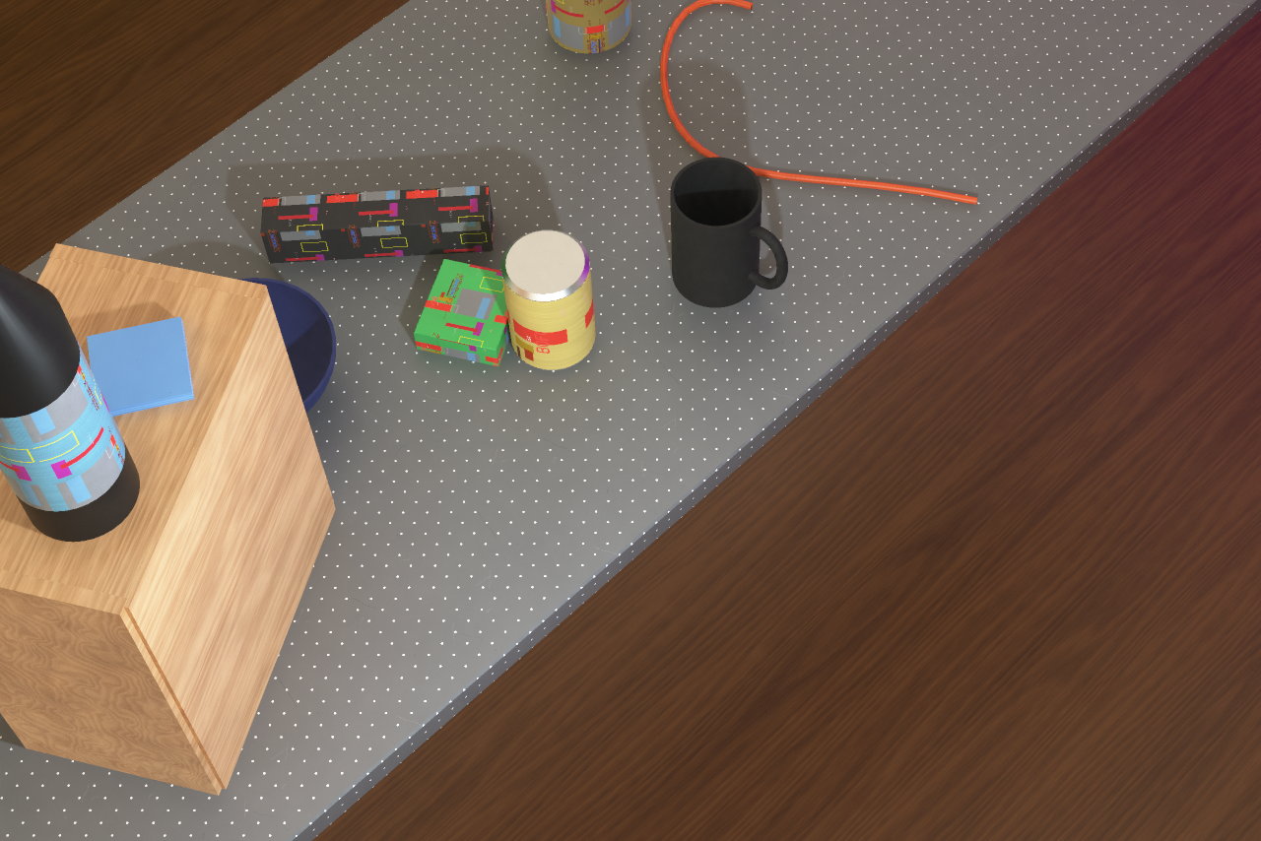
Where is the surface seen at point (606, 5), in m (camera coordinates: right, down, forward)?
(-0.023, -0.390, 1.861)

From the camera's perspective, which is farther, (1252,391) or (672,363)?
(1252,391)

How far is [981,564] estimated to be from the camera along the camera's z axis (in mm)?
2660

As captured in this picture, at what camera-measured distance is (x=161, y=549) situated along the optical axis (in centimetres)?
129.8

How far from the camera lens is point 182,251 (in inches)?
70.99

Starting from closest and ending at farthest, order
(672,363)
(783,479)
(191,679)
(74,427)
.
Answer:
(74,427), (191,679), (672,363), (783,479)

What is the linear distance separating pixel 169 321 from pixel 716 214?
0.56 meters

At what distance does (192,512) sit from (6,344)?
0.807ft

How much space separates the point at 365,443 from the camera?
1.69 metres

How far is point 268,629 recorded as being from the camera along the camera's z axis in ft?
5.07

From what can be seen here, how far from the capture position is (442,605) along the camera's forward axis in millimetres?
1601

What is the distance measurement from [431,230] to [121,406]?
48.3 centimetres

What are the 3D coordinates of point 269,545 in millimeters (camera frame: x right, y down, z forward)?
(-274, 95, 1507)

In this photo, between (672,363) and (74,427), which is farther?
(672,363)

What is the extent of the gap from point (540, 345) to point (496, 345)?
0.04 meters

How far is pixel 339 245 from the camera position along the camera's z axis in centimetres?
177.4

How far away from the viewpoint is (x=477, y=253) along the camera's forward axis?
5.877 ft

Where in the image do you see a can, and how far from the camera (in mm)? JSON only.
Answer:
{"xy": [549, 299], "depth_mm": 1629}
